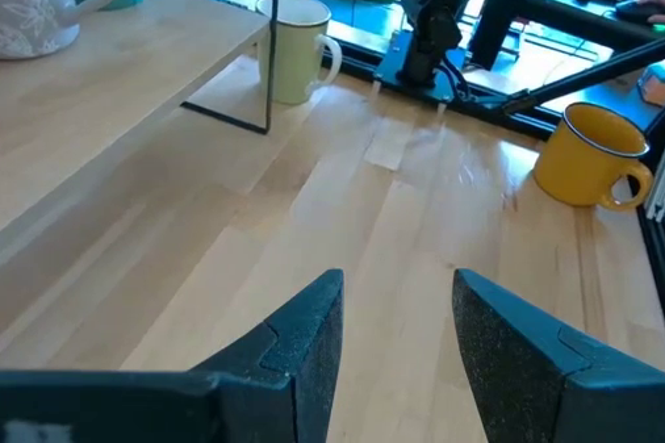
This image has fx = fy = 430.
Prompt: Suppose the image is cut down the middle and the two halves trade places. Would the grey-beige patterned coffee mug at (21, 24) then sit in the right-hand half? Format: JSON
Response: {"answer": "yes"}

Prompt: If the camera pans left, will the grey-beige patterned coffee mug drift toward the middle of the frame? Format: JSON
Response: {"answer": "yes"}

